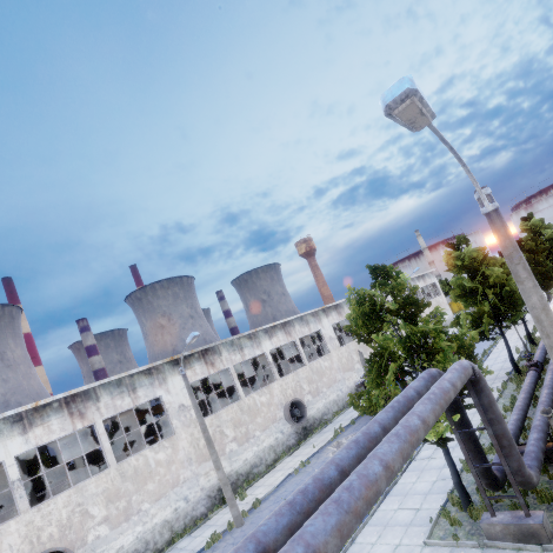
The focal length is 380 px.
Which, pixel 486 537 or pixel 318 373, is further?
pixel 318 373

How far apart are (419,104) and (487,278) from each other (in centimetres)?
2204

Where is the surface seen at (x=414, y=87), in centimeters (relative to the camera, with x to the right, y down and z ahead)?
(169, -227, 454)

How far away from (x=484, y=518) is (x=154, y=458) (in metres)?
18.3

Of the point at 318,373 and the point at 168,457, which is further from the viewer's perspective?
the point at 318,373

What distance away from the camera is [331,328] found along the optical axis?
3900cm

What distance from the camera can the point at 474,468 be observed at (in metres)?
10.8

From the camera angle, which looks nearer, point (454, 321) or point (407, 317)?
point (407, 317)

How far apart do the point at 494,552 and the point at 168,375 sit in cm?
2036

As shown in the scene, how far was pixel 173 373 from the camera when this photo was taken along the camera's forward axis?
84.1 feet

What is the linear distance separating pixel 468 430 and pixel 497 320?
15589 millimetres

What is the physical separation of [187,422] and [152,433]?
19360 mm

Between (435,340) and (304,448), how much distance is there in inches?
784

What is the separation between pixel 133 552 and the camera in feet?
65.5

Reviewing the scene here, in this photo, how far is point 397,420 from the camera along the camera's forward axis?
347 inches

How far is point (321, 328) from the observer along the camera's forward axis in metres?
38.0

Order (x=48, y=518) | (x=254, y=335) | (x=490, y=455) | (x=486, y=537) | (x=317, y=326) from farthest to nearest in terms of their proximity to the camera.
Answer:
(x=317, y=326)
(x=254, y=335)
(x=48, y=518)
(x=490, y=455)
(x=486, y=537)

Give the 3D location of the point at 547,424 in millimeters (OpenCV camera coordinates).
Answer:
(10590, 5790, 13545)

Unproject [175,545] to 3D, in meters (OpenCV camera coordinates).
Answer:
(-5.48, 14.95, 20.71)

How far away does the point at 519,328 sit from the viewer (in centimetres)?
3684

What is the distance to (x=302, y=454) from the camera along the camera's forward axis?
2697cm

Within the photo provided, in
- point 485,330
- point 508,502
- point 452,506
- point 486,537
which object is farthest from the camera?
point 485,330

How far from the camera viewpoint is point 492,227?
612 centimetres
